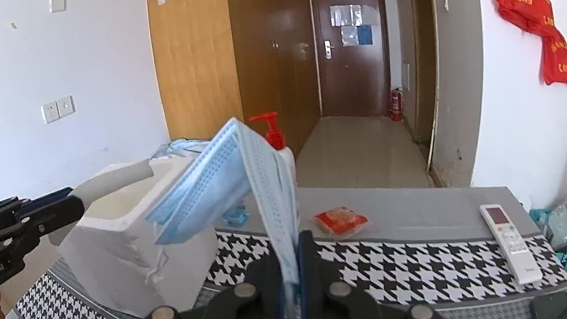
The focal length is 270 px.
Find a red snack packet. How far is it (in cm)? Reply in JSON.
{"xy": [340, 221], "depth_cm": 40.8}
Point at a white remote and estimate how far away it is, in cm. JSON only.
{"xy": [509, 243], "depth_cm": 28.9}
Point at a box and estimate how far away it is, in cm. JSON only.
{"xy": [126, 243], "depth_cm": 21.0}
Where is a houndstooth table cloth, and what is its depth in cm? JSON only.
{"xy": [399, 264], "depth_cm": 33.4}
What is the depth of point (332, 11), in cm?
319.5
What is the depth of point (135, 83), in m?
1.32
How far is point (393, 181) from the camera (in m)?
2.00
